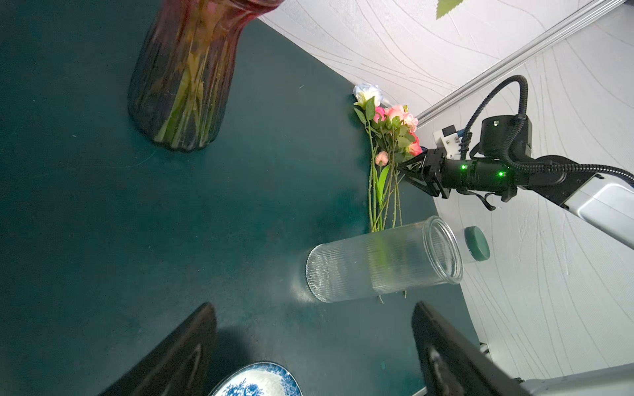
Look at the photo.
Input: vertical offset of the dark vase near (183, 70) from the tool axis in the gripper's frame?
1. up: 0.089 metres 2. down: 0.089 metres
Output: 1
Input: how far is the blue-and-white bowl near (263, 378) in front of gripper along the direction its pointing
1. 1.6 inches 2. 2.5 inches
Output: 2
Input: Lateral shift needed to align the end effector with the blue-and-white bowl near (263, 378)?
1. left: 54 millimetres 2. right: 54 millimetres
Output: 1
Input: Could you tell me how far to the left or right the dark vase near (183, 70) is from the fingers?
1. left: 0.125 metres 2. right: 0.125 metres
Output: 1
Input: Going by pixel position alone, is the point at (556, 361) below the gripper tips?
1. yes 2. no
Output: 1
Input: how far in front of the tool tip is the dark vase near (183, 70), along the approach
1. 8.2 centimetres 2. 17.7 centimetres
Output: 2
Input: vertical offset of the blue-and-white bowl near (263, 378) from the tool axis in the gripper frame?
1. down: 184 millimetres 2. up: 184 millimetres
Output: 1
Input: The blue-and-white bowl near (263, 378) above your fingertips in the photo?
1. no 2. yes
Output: 1
